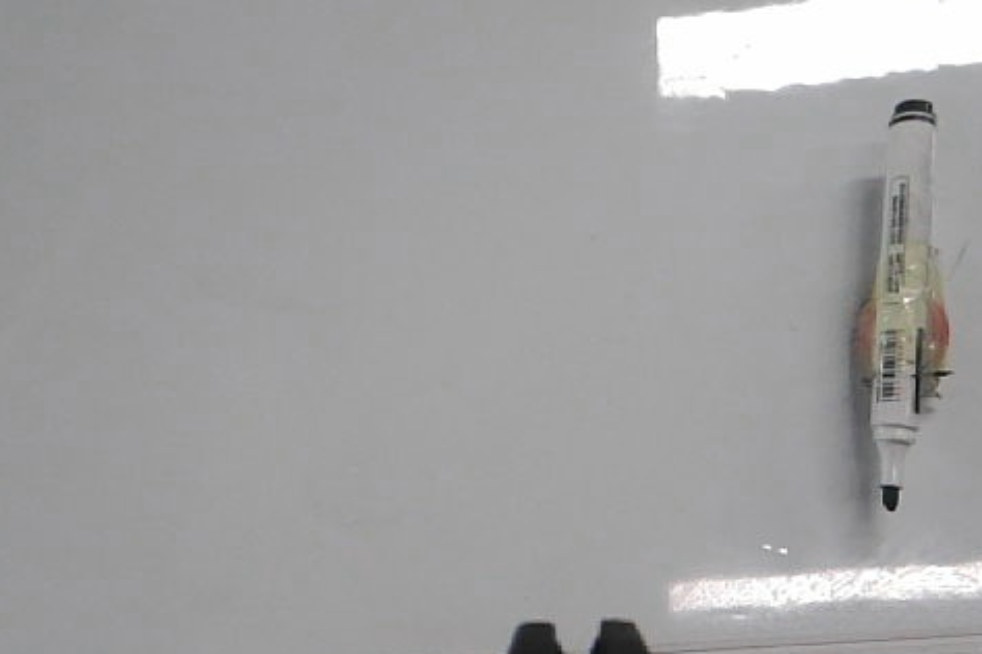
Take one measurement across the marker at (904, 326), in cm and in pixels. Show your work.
Physical span ≈ 12.0 cm
Opposite edges: (904, 102), (904, 460)
Apparent span = 460 − 102 = 358 px
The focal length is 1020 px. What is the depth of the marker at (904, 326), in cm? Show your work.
Depth = focal length × physical span / apparent span = 1020 × 12.0 / 358 = 34.2 cm
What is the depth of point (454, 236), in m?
0.363
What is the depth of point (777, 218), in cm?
36.1
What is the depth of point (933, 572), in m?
0.328
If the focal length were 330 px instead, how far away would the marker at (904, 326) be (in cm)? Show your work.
Depth = focal length × physical span / apparent span = 330 × 12.0 / 358 = 11.1 cm
